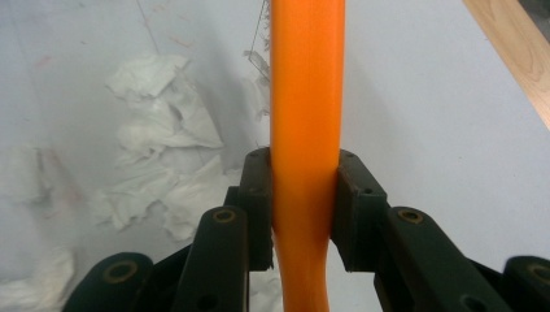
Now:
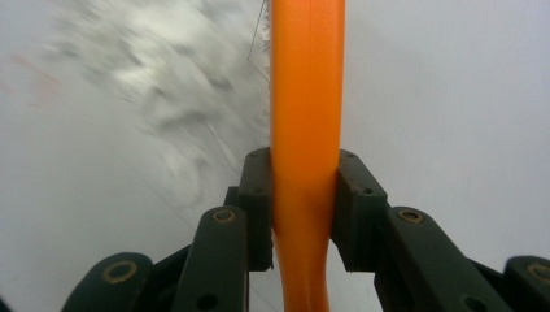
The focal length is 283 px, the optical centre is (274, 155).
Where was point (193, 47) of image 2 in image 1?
hidden
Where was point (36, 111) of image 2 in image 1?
[45, 225]
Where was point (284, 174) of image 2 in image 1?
moved
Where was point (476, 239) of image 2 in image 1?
out of view
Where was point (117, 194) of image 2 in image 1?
out of view
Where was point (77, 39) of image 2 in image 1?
[119, 161]
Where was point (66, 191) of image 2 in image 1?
out of view
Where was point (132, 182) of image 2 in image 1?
out of view
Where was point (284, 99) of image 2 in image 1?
moved
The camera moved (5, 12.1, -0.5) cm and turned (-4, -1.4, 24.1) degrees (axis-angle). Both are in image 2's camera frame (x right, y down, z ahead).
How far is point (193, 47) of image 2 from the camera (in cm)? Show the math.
Match in image 1: hidden, so can't triangulate
Depth ≈ 21.0 cm
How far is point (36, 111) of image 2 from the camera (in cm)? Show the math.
Match in image 1: (45, 225)
Lens distortion: small
With the camera's turn undone = (45, 225) rotated by (4, 1.4, -24.1) degrees = (104, 286)
Shift in y = 286 - 111 = 175 px
Pixels from centre = 286 - 155 = 131 px
Depth = (focal length * move down - pixels from centre * move ahead) / shift = (283 * 12.1 - 131 * (-0.5)) / 175 = (3424.3 - (-65.5)) / 175 = 3489.8 / 175 = 19.9 cm
